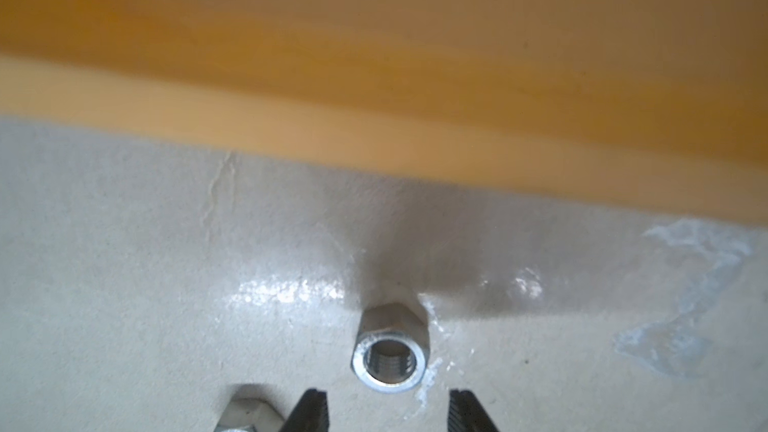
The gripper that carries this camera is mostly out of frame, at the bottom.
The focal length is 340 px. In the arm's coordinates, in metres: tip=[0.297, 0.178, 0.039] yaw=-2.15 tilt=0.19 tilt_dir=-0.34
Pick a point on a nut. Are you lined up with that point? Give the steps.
Nut: pixel (389, 356)
Going straight down, the gripper lands at: (393, 355)
Error right in the picture ≈ -0.001 m
Error up in the picture ≈ -0.002 m
Picture right, in the arm's axes = (cos(yaw), sin(yaw)) = (cos(-2.15), sin(-2.15)) = (-0.547, -0.837)
Picture up, in the arm's axes = (-sin(yaw), cos(yaw)) = (0.837, -0.547)
Move = error right × picture right + error up × picture up = -0.001 × (-0.547, -0.837) + (-0.002) × (0.837, -0.547) = (-0.001, 0.002) m
Goal = tip + move = (0.297, 0.178) + (-0.001, 0.002) = (0.296, 0.180) m
Length of the move = √((-0.001)² + 0.002²) = 0.002 m
Lined up (within 0.02 m)? 0.002 < 0.02, so yes
